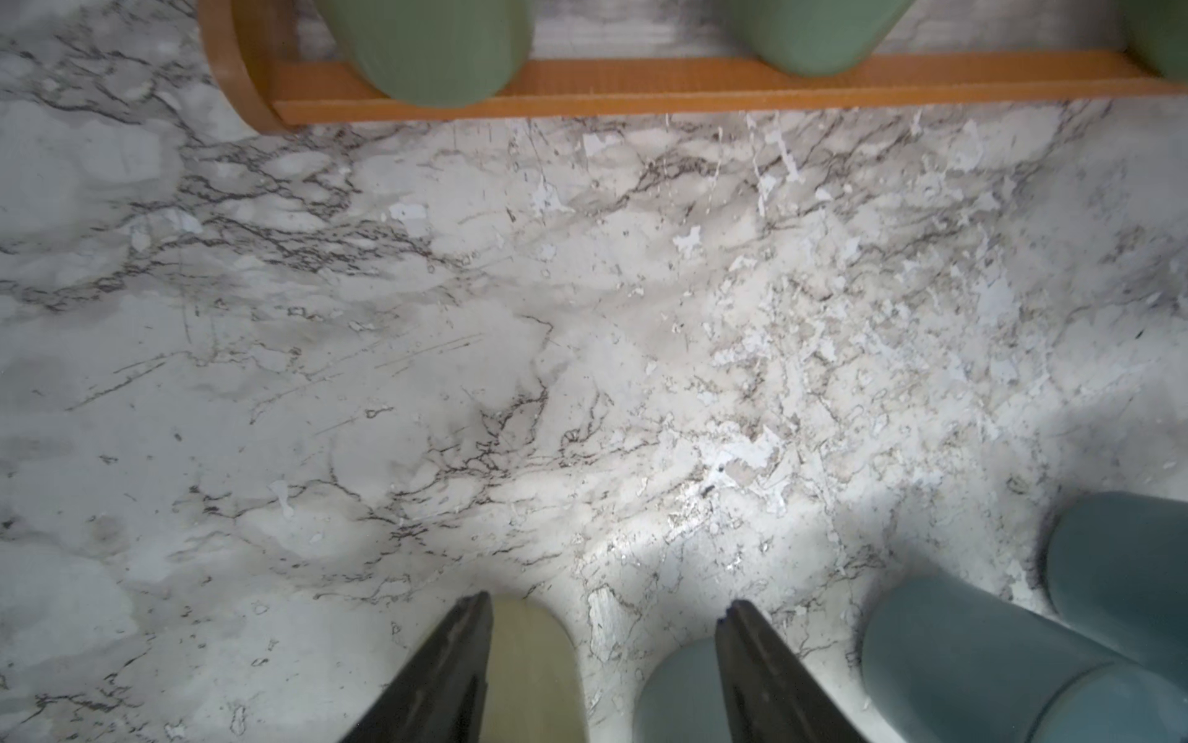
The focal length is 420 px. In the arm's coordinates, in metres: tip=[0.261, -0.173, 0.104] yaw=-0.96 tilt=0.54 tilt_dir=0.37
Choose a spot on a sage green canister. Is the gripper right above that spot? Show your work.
Sage green canister: at (439, 52)
Spot straight below the gripper: (570, 509)
Offset right in the picture ≈ -0.045 m
Offset up in the picture ≈ 0.148 m
Picture right, in the arm's axes = (cos(yaw), sin(yaw)) = (cos(-0.96), sin(-0.96)) = (0.574, -0.819)
Picture up, in the arm's axes = (-sin(yaw), cos(yaw)) = (0.819, 0.574)
Move = offset right × picture right + offset up × picture up = -0.045 × (0.574, -0.819) + 0.148 × (0.819, 0.574) = (0.095, 0.122) m
Target = tip + move = (0.261, -0.173) + (0.095, 0.122) = (0.356, -0.051) m
Distance to move = √(0.095² + 0.122²) = 0.155 m
Lined up (within 0.02 m)? 0.155 ≥ 0.02, so no
